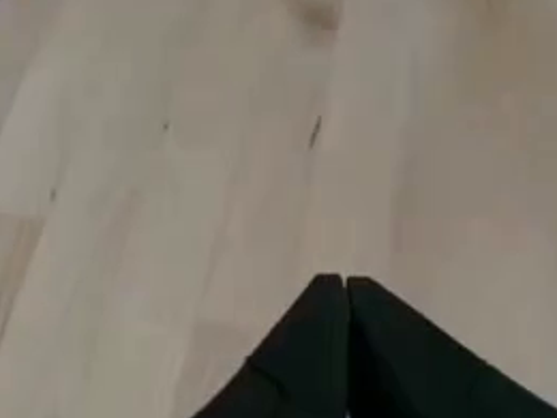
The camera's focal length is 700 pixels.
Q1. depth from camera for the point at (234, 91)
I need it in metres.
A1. 0.43

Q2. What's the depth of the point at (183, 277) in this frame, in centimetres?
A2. 37

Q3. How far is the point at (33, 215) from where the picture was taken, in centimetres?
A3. 39

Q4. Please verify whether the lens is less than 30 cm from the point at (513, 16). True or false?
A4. false

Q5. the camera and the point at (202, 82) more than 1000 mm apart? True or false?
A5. false

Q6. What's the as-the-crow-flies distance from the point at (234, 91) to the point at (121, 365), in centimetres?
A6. 18

